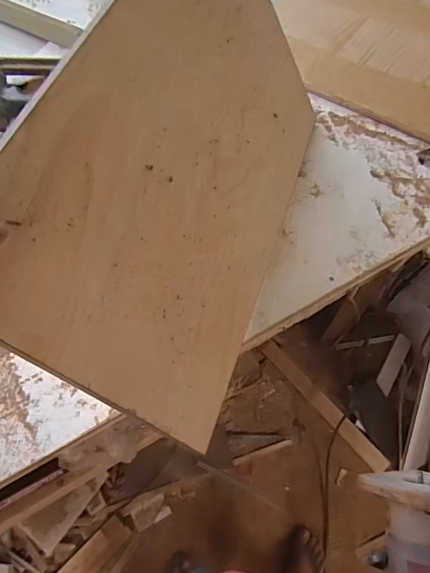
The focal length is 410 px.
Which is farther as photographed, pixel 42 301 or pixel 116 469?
pixel 116 469

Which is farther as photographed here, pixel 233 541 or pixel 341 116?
pixel 233 541

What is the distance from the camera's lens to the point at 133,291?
39.1 centimetres

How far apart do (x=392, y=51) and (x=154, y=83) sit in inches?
24.11

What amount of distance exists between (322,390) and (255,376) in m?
0.21

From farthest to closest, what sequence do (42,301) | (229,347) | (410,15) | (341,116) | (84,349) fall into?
(410,15)
(341,116)
(229,347)
(84,349)
(42,301)

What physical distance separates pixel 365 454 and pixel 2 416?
1021mm

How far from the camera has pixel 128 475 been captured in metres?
1.15

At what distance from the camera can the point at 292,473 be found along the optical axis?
1201mm

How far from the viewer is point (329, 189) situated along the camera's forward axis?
0.69 m

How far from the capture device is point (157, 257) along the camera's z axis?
42.0cm

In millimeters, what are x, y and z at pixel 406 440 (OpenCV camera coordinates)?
(512, 418, 1119)

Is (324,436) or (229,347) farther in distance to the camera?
(324,436)

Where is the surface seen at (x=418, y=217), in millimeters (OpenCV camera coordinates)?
(315, -106, 670)

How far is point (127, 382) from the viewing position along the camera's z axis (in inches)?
15.06

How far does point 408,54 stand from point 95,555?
1384mm

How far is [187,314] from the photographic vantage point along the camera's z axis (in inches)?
17.87

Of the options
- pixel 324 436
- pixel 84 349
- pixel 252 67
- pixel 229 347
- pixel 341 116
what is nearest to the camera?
pixel 84 349

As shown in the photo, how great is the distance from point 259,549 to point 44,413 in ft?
2.84

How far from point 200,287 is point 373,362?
112.1 centimetres

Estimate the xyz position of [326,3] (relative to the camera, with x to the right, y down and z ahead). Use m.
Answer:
(0.227, -0.581, 0.899)

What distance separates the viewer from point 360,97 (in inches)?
30.41

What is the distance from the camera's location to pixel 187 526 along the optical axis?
1.13 m
